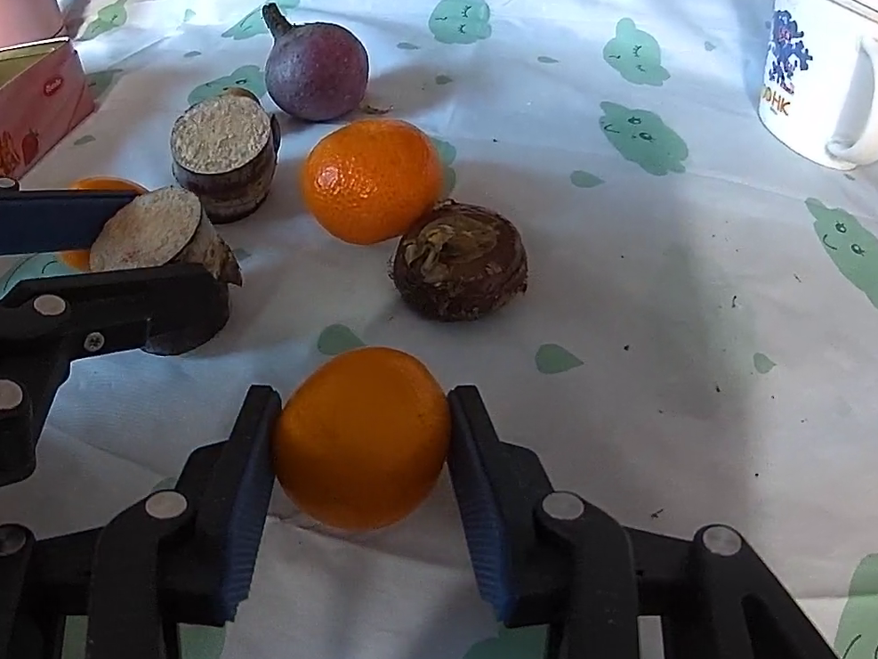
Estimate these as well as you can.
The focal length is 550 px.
Were the purple fruit near (315, 74) and the dark brown round fruit near (458, 263) swapped, would the camera then see the purple fruit near (315, 74) to the right or left of the dark brown round fruit near (458, 263)? Return JSON. Answer: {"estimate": "right"}
With view-space z negative in front of the camera, would the purple fruit near (315, 74) or the dark brown round fruit near (458, 263) have a z of greater magnitude? Answer the dark brown round fruit near (458, 263) or the purple fruit near (315, 74). Return JSON. Answer: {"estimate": "the purple fruit"}
If two balls were rolled at equal speed straight from the camera, one to the purple fruit near (315, 74) and one to the dark brown round fruit near (458, 263), which object would be hit first, the purple fruit near (315, 74) or the dark brown round fruit near (458, 263)? Return JSON. Answer: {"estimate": "the dark brown round fruit"}
